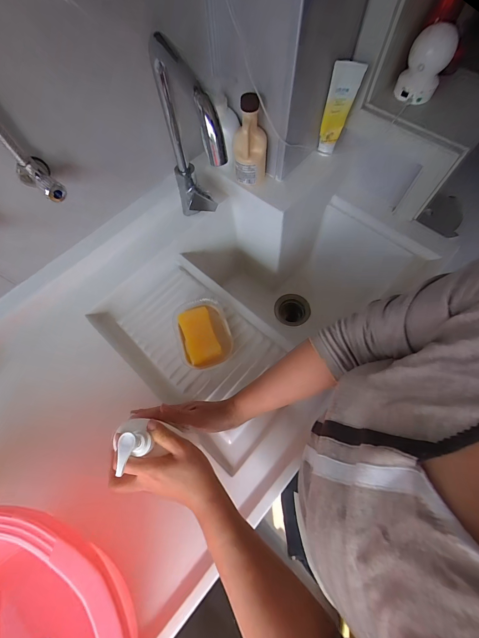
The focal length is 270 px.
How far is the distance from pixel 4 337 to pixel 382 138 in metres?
0.92

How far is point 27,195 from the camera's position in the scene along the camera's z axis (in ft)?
1.57

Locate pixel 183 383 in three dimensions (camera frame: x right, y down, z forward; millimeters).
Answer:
(-107, 123, 521)

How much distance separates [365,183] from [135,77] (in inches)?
21.97

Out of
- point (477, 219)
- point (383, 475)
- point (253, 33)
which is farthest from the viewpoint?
point (477, 219)

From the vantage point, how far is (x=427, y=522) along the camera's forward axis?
17.7 cm

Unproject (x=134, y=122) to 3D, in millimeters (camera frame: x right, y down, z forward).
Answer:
(-260, -487, 676)

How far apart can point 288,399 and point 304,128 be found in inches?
26.82

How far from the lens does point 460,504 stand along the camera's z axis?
0.17 m

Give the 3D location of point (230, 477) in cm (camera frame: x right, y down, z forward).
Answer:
(-1.4, 25.9, 44.8)

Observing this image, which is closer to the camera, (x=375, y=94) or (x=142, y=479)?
(x=142, y=479)

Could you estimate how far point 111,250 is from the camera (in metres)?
0.61

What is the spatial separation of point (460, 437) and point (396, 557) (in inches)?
3.57

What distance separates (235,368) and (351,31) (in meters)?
0.64

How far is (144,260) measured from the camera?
0.66 meters

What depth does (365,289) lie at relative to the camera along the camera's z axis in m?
0.81

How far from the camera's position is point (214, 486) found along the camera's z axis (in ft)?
1.09

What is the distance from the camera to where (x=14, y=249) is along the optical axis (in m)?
0.52

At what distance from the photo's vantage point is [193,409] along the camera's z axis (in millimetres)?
401

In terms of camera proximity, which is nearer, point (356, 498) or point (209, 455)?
point (356, 498)

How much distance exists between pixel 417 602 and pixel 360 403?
5.88 inches

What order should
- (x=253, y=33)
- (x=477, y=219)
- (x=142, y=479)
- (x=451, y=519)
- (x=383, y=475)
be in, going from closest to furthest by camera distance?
(x=451, y=519) → (x=383, y=475) → (x=142, y=479) → (x=253, y=33) → (x=477, y=219)

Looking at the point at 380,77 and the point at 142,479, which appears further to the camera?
the point at 380,77
